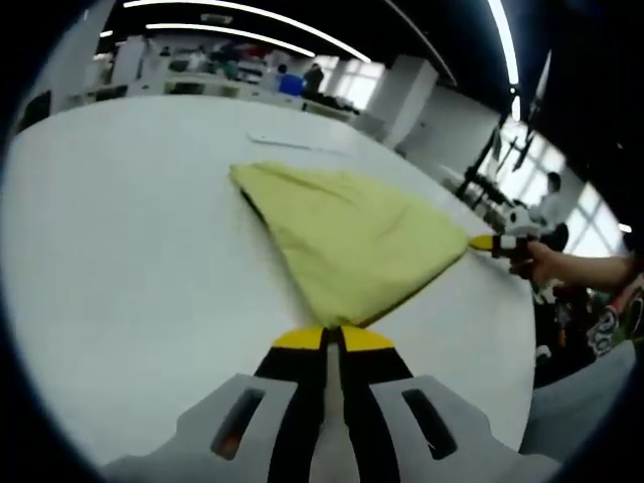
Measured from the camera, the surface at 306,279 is 6in away.
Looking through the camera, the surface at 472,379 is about 5in away.
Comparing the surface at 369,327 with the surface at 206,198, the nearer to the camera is the surface at 369,327.
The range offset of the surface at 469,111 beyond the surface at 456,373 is 127in.
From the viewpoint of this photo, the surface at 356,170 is 16in away.
